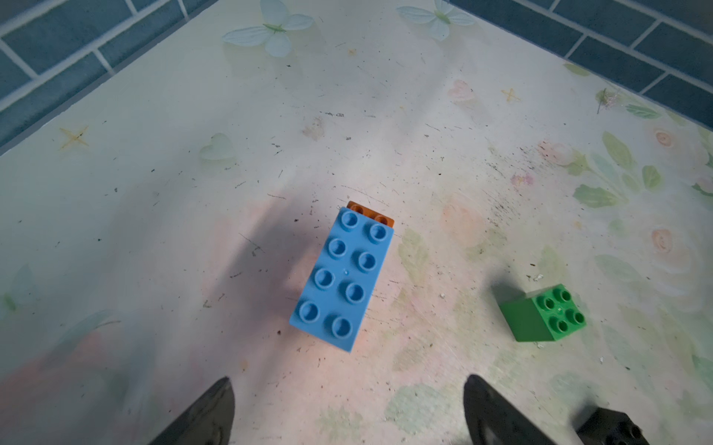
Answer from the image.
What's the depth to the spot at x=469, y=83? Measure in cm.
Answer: 31.6 cm
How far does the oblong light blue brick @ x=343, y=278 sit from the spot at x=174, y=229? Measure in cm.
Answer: 17.9 cm
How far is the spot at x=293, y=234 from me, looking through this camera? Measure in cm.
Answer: 22.5 cm
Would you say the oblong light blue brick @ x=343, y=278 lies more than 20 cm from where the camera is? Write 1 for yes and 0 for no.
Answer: 0
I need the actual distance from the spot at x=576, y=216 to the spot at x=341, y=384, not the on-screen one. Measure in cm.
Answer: 28.7 cm
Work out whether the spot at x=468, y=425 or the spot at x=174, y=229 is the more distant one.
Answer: the spot at x=174, y=229
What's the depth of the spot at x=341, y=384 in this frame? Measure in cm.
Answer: 19.0 cm
